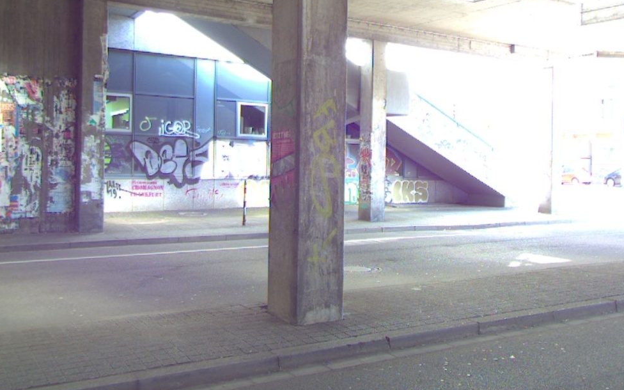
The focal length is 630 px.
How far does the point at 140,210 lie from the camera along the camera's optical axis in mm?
16035

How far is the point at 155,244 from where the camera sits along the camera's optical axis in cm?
1091

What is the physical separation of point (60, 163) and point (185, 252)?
394cm

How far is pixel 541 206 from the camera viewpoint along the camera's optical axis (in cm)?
1995

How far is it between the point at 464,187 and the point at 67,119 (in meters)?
14.6

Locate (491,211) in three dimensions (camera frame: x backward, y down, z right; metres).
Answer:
(-18.14, 0.44, 5.11)

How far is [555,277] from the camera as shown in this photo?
749 centimetres

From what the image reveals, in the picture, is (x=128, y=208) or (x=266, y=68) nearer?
(x=266, y=68)

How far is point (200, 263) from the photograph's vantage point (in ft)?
29.3

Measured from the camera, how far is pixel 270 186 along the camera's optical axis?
18.0 ft

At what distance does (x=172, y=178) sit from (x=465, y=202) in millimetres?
9402

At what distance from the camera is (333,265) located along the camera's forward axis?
8.78 metres

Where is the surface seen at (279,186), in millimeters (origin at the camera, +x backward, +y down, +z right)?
(-5430, -74, -289)

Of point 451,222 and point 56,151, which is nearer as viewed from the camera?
point 56,151

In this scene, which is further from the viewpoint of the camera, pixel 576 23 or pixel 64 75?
pixel 576 23

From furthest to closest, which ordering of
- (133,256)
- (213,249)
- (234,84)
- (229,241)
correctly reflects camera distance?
1. (234,84)
2. (229,241)
3. (213,249)
4. (133,256)

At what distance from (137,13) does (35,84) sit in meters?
5.08

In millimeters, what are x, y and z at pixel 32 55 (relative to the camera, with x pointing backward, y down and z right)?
(-11704, -2539, -5302)

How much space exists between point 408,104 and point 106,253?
11.5 m

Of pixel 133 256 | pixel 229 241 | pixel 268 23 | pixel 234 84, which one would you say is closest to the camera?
pixel 268 23

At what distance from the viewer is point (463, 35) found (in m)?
17.6

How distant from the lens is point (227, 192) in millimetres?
17882

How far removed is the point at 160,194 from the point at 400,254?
8851 mm
